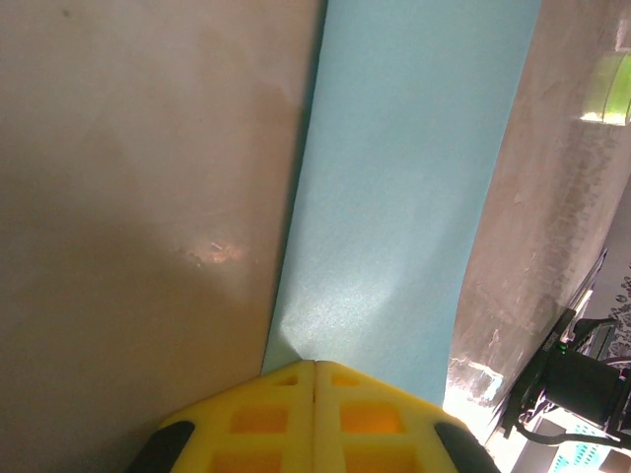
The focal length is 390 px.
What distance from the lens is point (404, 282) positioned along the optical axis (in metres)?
0.115

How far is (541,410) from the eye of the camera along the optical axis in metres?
0.414

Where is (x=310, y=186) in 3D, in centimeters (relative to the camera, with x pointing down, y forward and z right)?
(-1.0, 7.3, 0.0)

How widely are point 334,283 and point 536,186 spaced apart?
15.4 centimetres

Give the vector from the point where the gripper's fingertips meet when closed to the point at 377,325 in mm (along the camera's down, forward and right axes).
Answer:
(-10, 17, 19)

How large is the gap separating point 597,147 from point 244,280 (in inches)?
12.45

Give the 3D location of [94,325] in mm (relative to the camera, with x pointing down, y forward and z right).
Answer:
(12, 52, -29)

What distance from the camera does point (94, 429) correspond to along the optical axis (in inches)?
2.23

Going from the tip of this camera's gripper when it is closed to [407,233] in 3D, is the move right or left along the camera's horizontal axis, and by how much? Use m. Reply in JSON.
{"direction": "right", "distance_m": 0.026}

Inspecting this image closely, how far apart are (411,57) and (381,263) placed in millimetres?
49

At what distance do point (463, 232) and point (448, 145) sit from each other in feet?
0.132

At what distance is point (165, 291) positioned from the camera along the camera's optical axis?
0.191 feet

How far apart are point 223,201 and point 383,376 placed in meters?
0.090

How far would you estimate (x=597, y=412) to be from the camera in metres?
0.374

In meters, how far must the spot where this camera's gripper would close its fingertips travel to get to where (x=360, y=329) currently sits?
0.020

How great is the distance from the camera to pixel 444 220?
4.76 inches

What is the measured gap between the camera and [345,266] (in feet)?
0.294

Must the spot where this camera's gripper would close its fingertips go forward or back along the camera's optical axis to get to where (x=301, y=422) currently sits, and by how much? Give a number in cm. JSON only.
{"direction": "back", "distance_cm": 2.9}

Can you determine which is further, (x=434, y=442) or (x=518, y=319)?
(x=518, y=319)

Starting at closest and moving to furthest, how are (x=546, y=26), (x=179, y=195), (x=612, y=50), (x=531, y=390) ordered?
(x=179, y=195), (x=546, y=26), (x=612, y=50), (x=531, y=390)

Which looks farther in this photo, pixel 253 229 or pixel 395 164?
pixel 395 164

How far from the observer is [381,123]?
8.2 cm

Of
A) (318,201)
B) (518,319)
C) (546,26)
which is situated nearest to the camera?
(318,201)

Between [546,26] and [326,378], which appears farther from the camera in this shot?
[546,26]

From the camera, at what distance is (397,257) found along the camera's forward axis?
0.107 metres

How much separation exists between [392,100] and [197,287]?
56mm

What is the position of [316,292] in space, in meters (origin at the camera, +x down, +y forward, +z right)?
(0.011, 0.085, 0.002)
